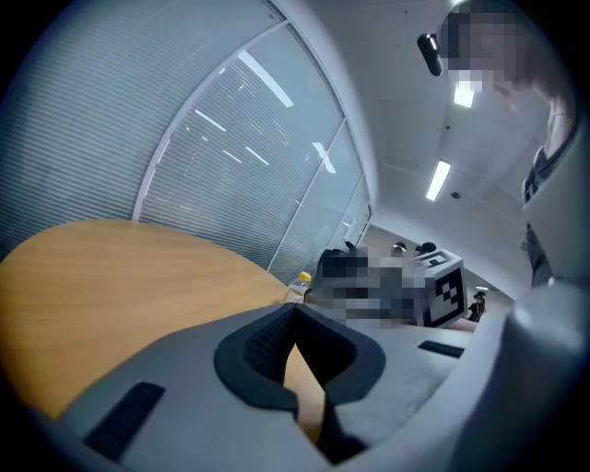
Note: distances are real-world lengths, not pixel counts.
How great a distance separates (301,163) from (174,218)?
99.1cm

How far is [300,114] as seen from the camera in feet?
2.775

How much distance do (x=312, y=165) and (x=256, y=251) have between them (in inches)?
35.52

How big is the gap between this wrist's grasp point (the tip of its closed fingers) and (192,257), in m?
0.587

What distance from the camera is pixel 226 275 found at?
0.525 m

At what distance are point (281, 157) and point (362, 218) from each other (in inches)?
101.70

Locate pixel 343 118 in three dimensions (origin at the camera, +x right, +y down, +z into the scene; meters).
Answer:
(0.519, -1.264, 1.169)

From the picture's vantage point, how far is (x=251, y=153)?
76.2cm

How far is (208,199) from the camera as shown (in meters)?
0.708

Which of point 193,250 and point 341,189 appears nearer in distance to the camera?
point 193,250

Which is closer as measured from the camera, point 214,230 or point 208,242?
point 208,242

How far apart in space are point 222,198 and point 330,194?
120.8 cm

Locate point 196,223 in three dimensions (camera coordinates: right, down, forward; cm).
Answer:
(-56.4, -7.9, 70.9)

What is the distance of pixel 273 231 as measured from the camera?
118.4cm

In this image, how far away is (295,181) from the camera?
44.03 inches

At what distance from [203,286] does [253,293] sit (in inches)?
7.27

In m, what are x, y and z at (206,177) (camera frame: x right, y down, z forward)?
(-0.477, -0.324, 0.646)

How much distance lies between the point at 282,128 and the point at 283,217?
69.2cm

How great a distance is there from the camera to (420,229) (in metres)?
2.773

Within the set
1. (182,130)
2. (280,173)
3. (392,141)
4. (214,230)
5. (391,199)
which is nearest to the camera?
(182,130)

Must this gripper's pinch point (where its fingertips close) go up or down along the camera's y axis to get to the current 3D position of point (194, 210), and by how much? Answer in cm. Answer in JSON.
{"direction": "up", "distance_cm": 20.2}

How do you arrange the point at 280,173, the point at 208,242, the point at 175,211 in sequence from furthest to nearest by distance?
the point at 280,173 > the point at 208,242 > the point at 175,211

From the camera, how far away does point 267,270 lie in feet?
4.391

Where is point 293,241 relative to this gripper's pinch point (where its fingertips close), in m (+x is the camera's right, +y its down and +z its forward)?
(-0.017, -0.004, 1.333)

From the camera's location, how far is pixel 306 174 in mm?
1176

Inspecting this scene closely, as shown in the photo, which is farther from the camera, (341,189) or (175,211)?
(341,189)

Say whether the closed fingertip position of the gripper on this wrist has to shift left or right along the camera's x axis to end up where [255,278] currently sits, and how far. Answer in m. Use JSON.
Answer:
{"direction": "left", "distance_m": 0.189}
